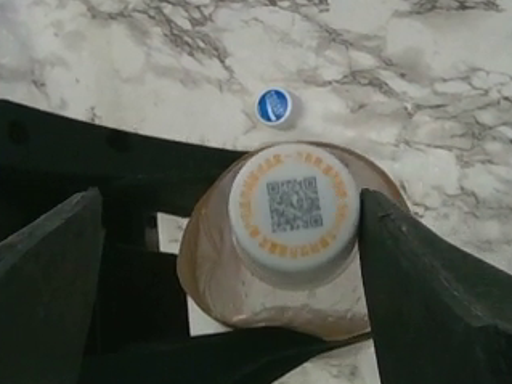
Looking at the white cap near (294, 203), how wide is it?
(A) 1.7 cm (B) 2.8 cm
B
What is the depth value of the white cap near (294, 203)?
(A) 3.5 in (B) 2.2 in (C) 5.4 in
C
